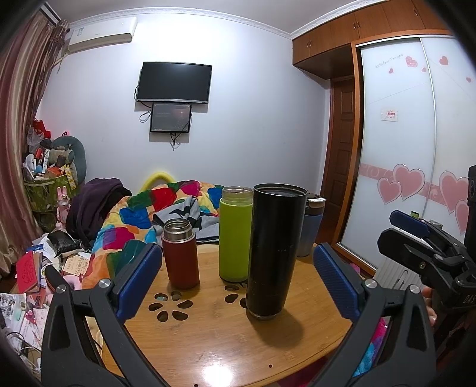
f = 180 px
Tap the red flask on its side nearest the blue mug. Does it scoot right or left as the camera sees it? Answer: left
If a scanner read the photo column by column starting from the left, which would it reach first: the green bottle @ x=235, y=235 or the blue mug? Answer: the green bottle
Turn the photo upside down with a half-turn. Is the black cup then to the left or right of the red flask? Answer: left
